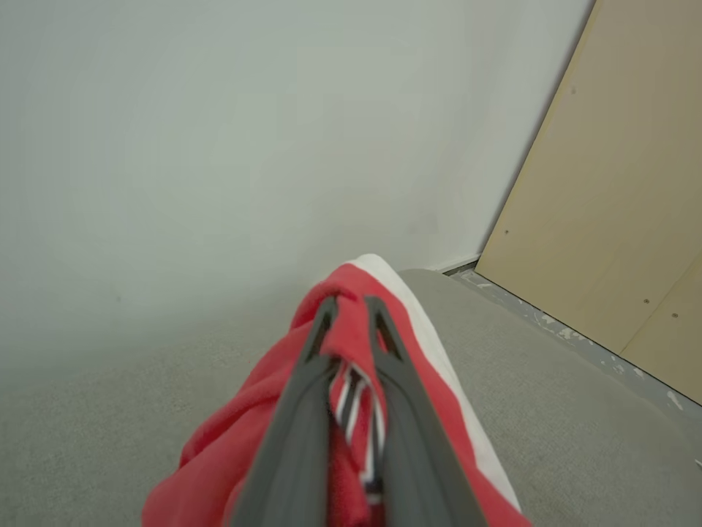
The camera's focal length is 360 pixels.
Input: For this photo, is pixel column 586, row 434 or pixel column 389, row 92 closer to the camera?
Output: Pixel column 586, row 434
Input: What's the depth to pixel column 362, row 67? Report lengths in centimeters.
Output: Approximately 56.9 centimeters
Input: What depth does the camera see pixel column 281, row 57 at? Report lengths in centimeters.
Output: Approximately 48.0 centimeters
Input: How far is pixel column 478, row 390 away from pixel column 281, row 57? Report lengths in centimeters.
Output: Approximately 49.9 centimeters
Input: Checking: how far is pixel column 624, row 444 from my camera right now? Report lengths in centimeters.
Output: Approximately 41.4 centimeters
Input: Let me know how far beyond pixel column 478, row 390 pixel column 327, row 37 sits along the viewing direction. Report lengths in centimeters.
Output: Approximately 7.6 centimeters
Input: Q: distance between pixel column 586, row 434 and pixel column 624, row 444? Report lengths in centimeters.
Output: Approximately 4.8 centimeters
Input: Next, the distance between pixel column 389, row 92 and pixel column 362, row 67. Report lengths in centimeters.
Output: Approximately 7.7 centimeters
